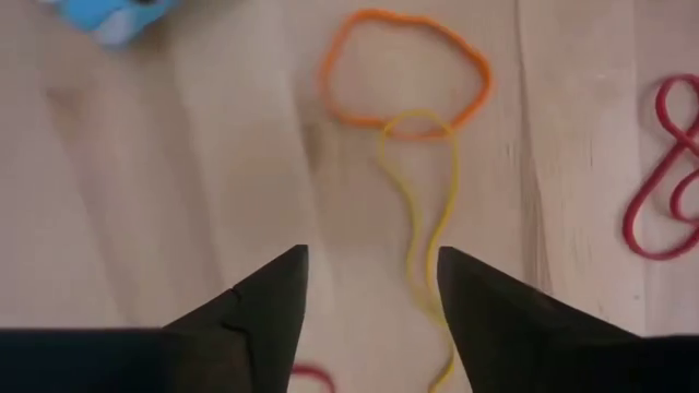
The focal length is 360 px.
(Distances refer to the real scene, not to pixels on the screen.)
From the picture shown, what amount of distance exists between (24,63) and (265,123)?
0.303 feet

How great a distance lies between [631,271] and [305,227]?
0.148 metres

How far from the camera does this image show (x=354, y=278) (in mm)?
152

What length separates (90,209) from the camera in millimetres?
143

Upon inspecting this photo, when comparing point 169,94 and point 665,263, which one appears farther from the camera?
point 665,263

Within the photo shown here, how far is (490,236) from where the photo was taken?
152 millimetres

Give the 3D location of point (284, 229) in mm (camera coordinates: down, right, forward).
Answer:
(13, -26, 147)

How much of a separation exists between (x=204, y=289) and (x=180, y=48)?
0.320 feet

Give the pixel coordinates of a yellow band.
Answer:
[421, 207]

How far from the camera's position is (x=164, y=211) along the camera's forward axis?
144mm

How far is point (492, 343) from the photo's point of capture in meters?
0.075

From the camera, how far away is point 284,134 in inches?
5.55

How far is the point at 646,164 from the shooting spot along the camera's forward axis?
150 millimetres

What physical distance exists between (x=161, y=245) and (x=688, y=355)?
157mm

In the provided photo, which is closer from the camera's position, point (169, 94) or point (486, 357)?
point (486, 357)

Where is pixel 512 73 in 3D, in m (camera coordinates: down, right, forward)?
(-0.050, 0.067, 0.141)

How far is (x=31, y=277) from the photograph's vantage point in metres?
0.146

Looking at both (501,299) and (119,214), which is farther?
(119,214)
